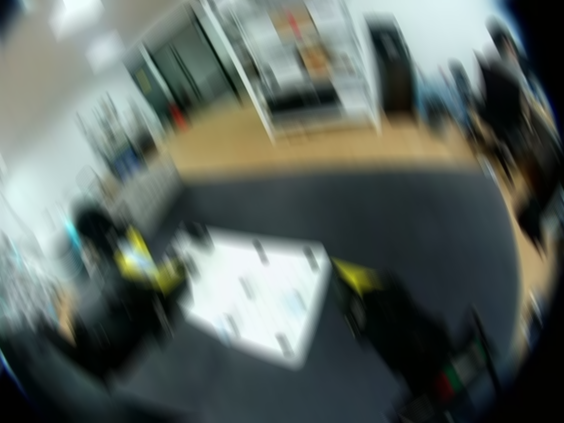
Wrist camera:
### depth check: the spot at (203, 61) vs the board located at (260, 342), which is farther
The spot at (203, 61)

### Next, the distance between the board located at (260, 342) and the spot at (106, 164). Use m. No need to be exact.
4.7 m

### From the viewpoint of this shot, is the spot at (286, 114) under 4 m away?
Yes

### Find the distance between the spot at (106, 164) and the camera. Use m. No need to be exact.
2.8 m

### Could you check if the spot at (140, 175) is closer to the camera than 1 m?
Yes

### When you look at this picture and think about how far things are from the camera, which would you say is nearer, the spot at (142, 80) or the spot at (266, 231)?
The spot at (266, 231)

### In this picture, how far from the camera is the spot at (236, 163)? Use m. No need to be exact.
2.0 m

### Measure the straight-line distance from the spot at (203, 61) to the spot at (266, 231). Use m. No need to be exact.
4.1 m

